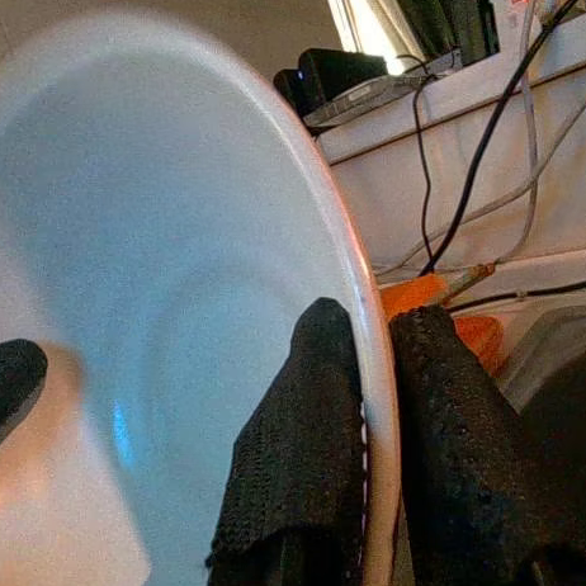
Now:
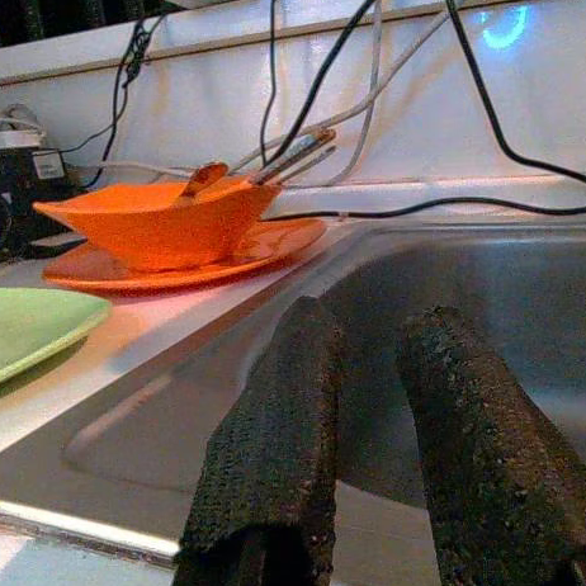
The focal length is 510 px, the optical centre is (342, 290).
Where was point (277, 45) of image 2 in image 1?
[425, 136]
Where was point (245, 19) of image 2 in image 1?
[390, 121]
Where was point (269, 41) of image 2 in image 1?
[416, 134]
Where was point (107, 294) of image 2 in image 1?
hidden
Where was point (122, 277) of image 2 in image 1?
hidden
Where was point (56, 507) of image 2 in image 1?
out of view
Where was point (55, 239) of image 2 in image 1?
hidden
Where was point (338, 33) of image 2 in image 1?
[490, 112]
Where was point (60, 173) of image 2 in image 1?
hidden
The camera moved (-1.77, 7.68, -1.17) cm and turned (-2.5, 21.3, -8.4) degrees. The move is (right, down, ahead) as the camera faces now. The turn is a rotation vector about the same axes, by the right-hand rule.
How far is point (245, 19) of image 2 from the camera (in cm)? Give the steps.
Same point in image 1: (390, 121)
Lens distortion: small
Without the rotation = (390, 121) rotated by (2.5, -21.3, 8.4) degrees = (224, 86)
Disparity in y = 86 - 19 = 67 px
Pixels from centre = 86 - 290 = -204 px
Depth = (focal length * move down - pixels from centre * move ahead) / disparity = (510 * 7.68 - (-204) * (-1.17)) / 67 = (3916.8 - 238.68) / 67 = 3678.12 / 67 = 54.9 cm
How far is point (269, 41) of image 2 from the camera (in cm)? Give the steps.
Same point in image 1: (416, 134)
Lens distortion: small
Without the rotation = (416, 134) rotated by (2.5, -21.3, 8.4) degrees = (249, 107)
Disparity in y = 107 - 41 = 66 px
Pixels from centre = 107 - 290 = -183 px
Depth = (focal length * move down - pixels from centre * move ahead) / disparity = (510 * 7.68 - (-183) * (-1.17)) / 66 = (3916.8 - 214.11) / 66 = 3702.69 / 66 = 56.1 cm
